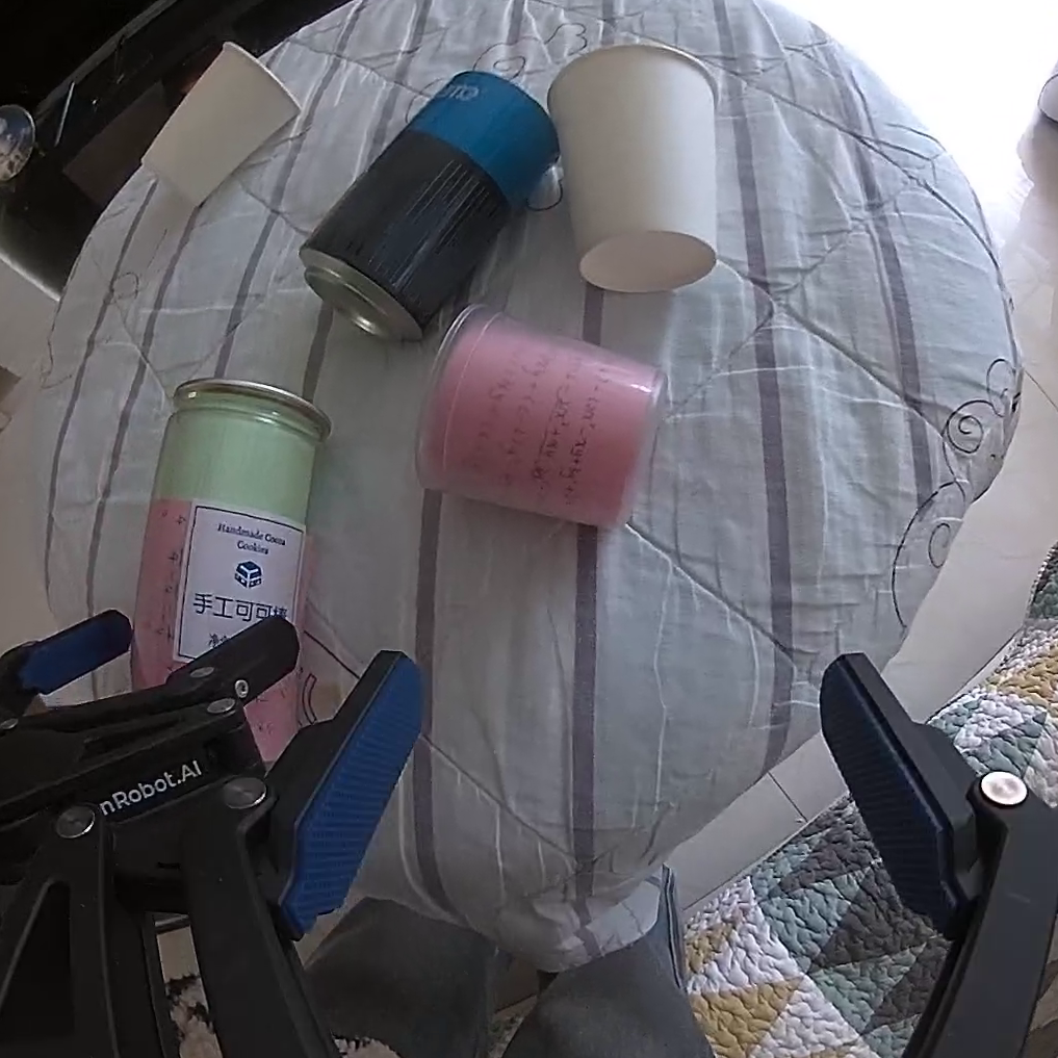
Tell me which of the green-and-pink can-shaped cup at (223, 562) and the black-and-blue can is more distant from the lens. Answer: the black-and-blue can
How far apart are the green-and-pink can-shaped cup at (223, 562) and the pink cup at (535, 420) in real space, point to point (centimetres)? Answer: 11.6 centimeters
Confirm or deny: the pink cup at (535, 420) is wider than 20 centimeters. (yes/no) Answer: no
